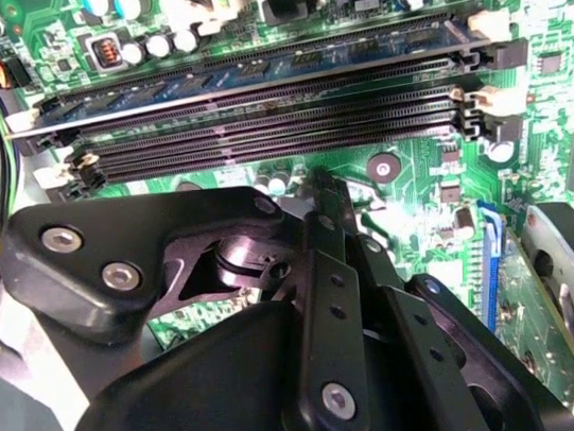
Looking through the camera, the spot at pixel column 104, row 209 is about eight centimetres away.
From the lens, the spot at pixel column 376, row 350 is about nine centimetres away.
The estimated depth of the spot at pixel column 394, row 366 from the camera is eight centimetres.
The z-distance from the camera to the spot at pixel column 519, row 285 is thirteen centimetres.
